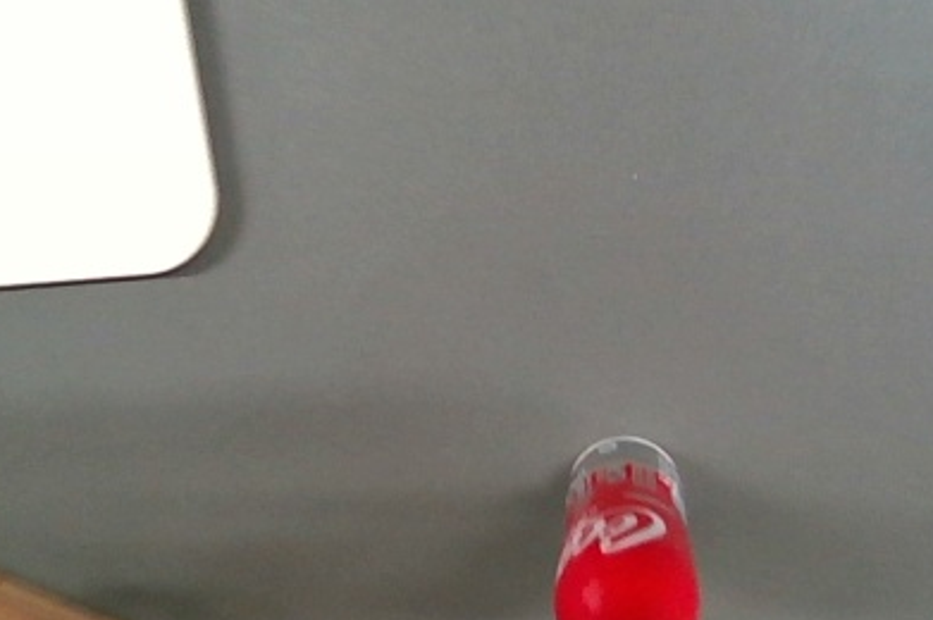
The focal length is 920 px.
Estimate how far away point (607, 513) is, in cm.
34.2
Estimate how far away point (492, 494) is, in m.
0.422
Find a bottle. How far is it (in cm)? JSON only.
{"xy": [623, 583], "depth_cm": 30.2}
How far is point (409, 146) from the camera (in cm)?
38.5
